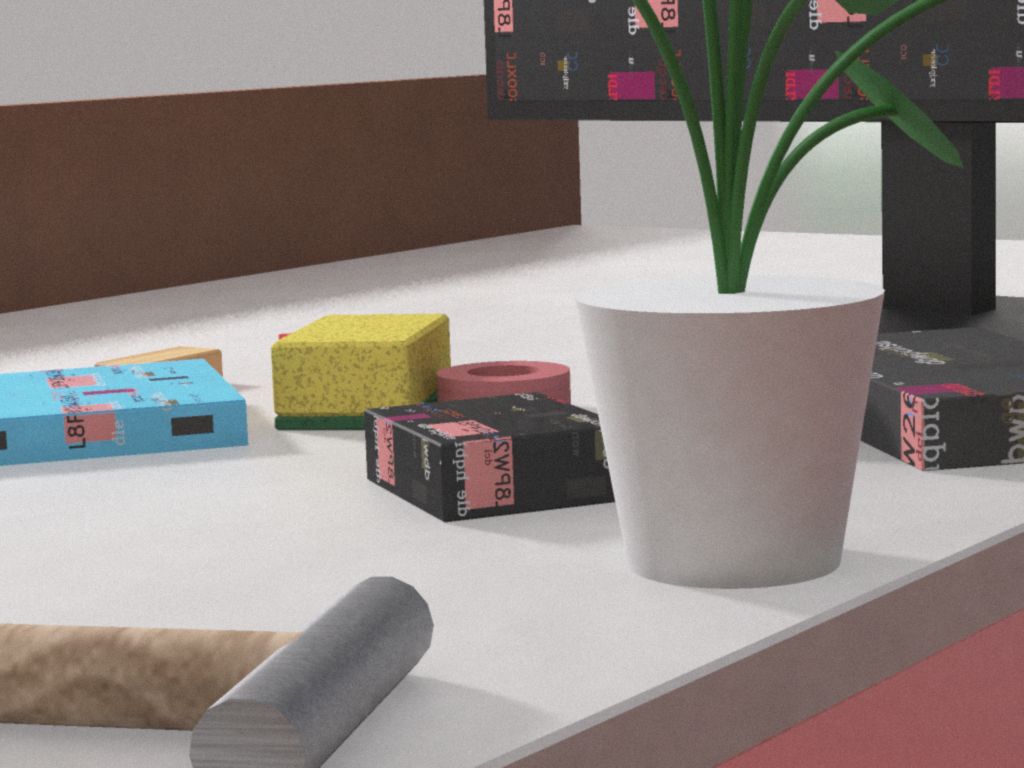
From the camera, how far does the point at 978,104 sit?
3.807 feet

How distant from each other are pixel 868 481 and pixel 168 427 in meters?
0.29

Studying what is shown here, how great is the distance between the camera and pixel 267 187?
160.4 centimetres

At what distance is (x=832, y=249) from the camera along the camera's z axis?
1.64 meters

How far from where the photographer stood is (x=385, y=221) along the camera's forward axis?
1.71 meters

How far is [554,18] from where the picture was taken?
134.2 cm

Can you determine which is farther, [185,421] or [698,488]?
[185,421]

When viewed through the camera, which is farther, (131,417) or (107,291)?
(107,291)

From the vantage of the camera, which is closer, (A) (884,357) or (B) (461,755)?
(B) (461,755)

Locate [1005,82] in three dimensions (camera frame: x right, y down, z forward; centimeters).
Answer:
(25.0, -15.2, 114.8)

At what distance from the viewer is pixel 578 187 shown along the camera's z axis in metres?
1.90

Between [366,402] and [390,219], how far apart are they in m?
0.76

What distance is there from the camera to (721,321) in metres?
0.66

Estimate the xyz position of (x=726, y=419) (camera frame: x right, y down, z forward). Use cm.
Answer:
(6.3, 1.0, 66.7)

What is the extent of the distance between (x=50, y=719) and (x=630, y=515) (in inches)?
8.17

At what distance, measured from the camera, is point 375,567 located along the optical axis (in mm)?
726

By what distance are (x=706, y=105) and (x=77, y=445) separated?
1.601 ft
